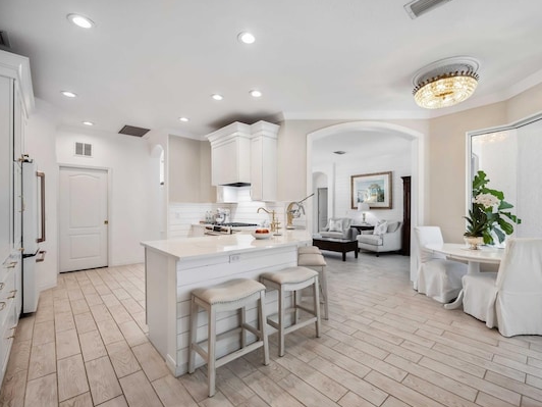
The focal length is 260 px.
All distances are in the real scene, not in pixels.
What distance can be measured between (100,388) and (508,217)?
4.52m

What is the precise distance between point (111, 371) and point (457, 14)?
3.79m

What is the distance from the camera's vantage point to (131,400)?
1784mm

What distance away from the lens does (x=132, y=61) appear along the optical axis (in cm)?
275

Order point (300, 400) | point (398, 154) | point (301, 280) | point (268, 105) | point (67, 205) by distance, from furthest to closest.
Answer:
point (398, 154)
point (67, 205)
point (268, 105)
point (301, 280)
point (300, 400)

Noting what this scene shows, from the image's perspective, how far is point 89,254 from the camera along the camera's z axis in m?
5.31

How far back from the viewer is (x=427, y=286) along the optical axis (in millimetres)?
3390

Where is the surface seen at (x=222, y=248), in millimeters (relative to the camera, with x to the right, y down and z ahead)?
(-390, 371, 2224)

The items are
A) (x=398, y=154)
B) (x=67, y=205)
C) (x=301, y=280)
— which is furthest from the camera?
(x=398, y=154)

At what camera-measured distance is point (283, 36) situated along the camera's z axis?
7.41 feet

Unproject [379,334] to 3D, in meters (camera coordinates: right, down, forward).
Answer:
(1.06, 1.27, 2.49)

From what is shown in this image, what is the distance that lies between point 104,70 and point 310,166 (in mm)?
2813

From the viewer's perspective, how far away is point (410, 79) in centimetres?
294

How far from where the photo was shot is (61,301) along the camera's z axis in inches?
143

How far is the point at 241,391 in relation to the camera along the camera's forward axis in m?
1.81

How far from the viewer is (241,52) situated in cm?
253

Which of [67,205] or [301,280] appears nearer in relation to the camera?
[301,280]

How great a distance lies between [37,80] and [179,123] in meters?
1.92

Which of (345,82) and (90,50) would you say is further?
(345,82)

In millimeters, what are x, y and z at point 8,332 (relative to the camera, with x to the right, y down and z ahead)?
(-1957, 965, 2133)

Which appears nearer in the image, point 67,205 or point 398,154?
point 67,205

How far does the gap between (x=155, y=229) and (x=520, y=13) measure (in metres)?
6.38

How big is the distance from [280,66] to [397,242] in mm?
5512
